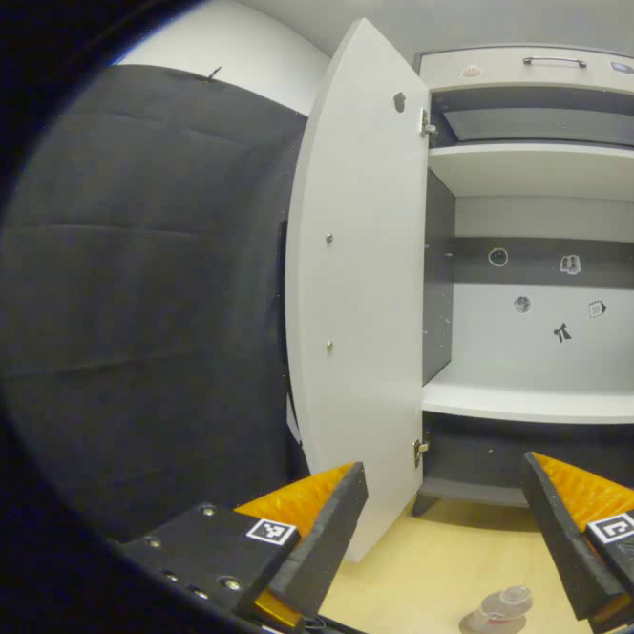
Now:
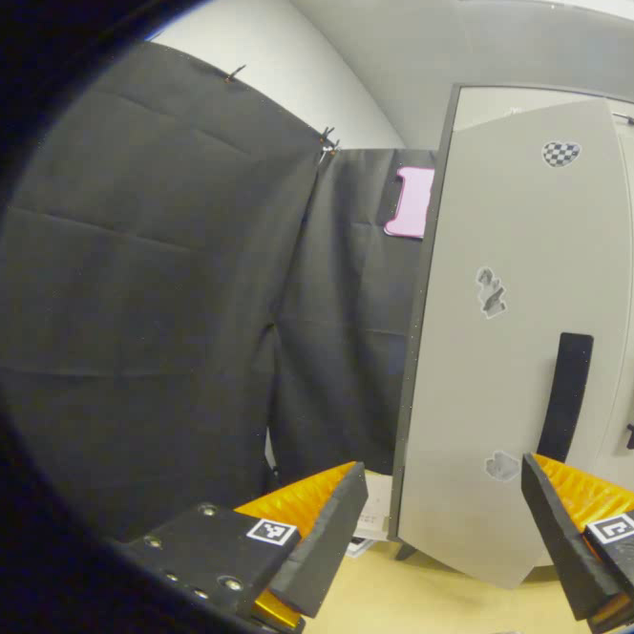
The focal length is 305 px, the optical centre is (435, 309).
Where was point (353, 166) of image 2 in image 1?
hidden
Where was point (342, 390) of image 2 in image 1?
hidden
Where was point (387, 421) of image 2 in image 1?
hidden
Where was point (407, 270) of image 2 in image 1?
hidden
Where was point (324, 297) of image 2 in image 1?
hidden
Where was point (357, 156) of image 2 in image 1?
hidden
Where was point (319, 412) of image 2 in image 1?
hidden
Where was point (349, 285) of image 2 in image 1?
hidden
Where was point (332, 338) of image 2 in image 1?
hidden
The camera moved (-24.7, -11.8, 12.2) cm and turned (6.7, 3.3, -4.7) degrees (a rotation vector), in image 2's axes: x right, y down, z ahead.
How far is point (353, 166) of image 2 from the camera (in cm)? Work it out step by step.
Match in image 1: hidden, so can't triangulate
Depth by eye: about 110.6 cm
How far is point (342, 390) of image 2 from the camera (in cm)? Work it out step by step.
Match in image 1: hidden, so can't triangulate
Depth by eye: about 101.0 cm
